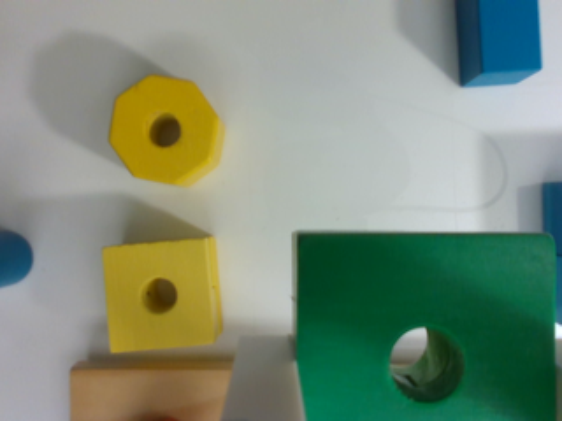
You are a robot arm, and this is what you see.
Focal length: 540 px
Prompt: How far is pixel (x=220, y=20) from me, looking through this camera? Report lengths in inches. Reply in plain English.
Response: From the viewpoint of this photo, pixel (x=220, y=20) is 11.1 in away.

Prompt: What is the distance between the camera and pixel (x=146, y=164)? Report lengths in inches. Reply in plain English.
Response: The z-distance from the camera to pixel (x=146, y=164) is 10.0 in.

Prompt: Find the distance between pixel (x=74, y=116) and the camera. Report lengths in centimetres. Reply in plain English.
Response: Seen from the camera, pixel (x=74, y=116) lies at a depth of 28.4 cm.

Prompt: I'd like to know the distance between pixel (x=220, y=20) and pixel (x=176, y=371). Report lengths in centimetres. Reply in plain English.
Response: The distance from pixel (x=220, y=20) to pixel (x=176, y=371) is 18.0 cm.

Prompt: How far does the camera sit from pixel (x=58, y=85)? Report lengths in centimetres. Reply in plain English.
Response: Looking through the camera, pixel (x=58, y=85) is about 28.4 cm away.

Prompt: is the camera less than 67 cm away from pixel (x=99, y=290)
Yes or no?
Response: Yes

